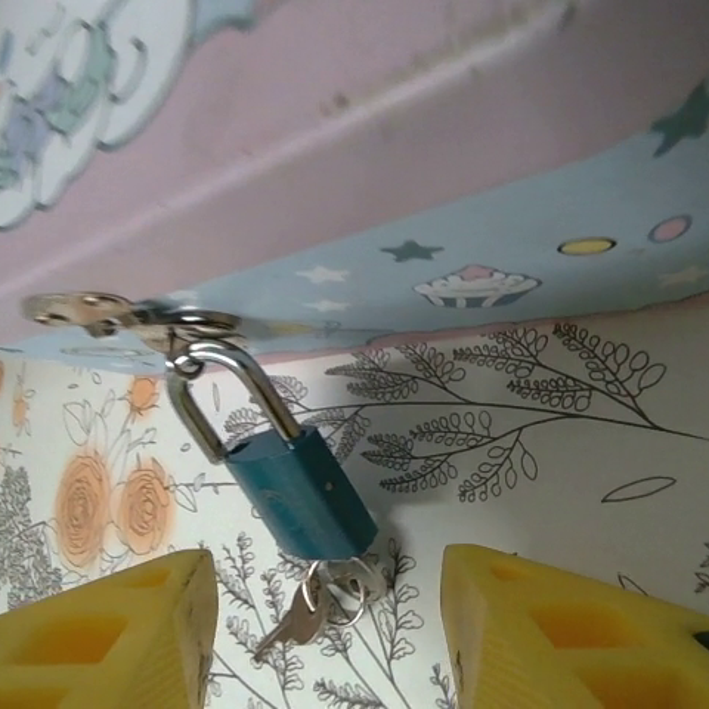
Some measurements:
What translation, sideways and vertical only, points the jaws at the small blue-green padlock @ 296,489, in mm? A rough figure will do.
Left 6 mm, up 6 mm.

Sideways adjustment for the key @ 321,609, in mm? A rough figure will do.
Left 1 mm.

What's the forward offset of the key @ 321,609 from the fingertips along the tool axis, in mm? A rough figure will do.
Approximately 20 mm.

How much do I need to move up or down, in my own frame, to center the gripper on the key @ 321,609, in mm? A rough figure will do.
Down 31 mm.

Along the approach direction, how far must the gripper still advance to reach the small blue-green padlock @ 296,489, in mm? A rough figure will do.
Approximately 14 mm.

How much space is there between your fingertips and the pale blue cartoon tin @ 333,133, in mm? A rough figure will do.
Approximately 72 mm.

